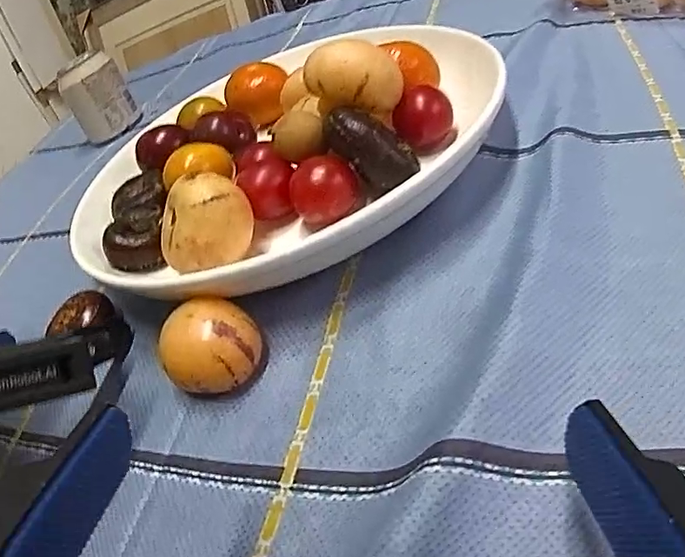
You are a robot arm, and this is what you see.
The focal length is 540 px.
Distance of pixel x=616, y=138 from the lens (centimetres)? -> approx. 22.8 centimetres
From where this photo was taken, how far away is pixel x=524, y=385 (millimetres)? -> approx. 158 millimetres
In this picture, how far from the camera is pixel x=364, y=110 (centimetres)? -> approx. 23.2 centimetres
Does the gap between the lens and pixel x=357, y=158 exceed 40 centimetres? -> no
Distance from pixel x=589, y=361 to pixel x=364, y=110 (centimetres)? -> approx. 14.4 centimetres
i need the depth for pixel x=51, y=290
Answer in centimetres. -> approx. 31.4 centimetres
